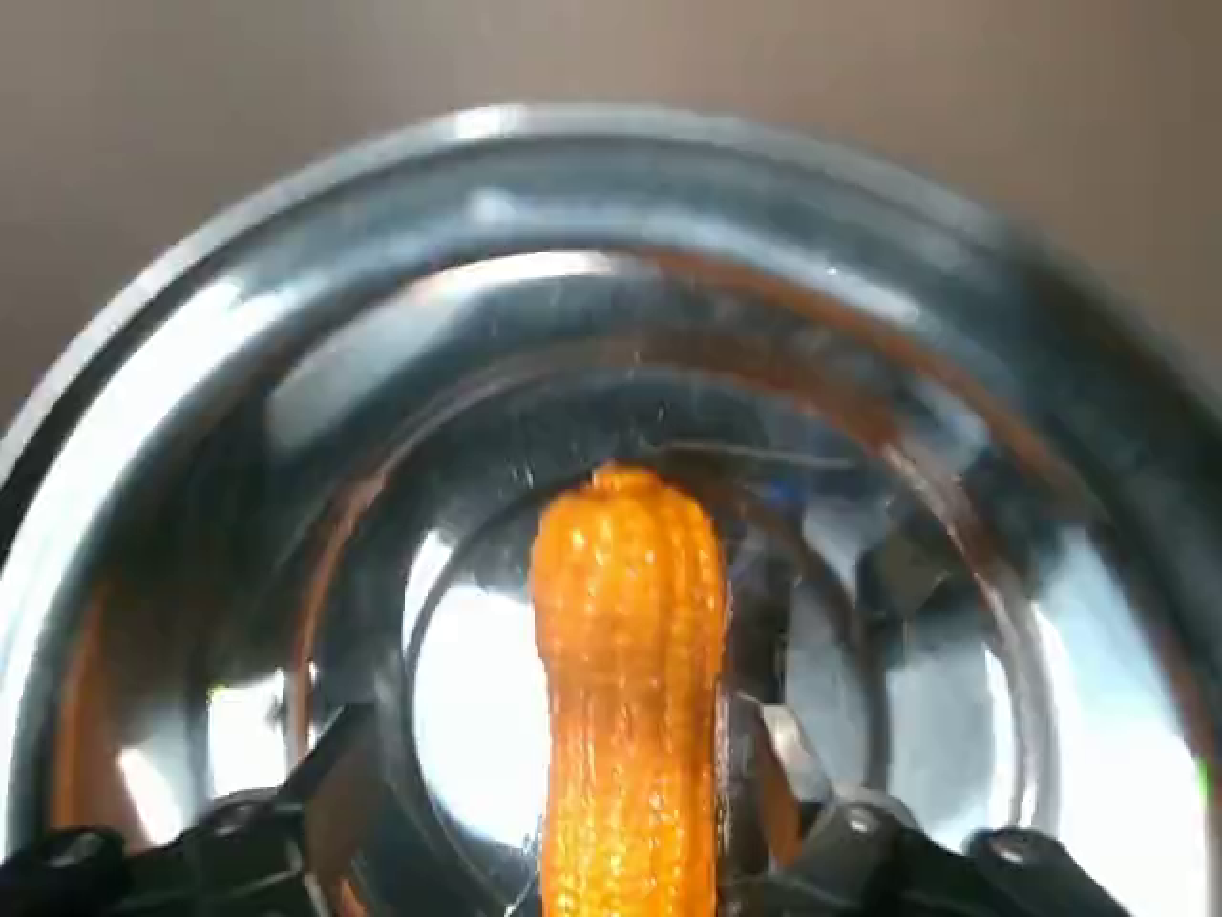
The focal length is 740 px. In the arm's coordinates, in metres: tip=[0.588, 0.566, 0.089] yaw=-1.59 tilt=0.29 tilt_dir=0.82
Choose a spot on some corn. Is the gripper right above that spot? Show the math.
Corn: pixel (631, 671)
Where the gripper would land: (572, 720)
Error right in the image ~ 0.018 m
Error up in the image ~ 0.016 m
Image right, in the arm's axes = (cos(yaw), sin(yaw)) = (cos(-1.59), sin(-1.59)) = (-0.019, -1.000)
Image up, in the arm's axes = (-sin(yaw), cos(yaw)) = (1.000, -0.019)
Move = error right * image right + error up * image up = 0.018 * (-0.019, -1.000) + 0.016 * (1.000, -0.019) = (0.016, -0.018) m
New position = tip + move = (0.588, 0.566) + (0.016, -0.018) = (0.604, 0.548) m
Length of the move = sqrt(0.016**2 + (-0.018)**2) = 0.024 m
Lined up (within 0.02 m)? 0.024 >= 0.02, so no
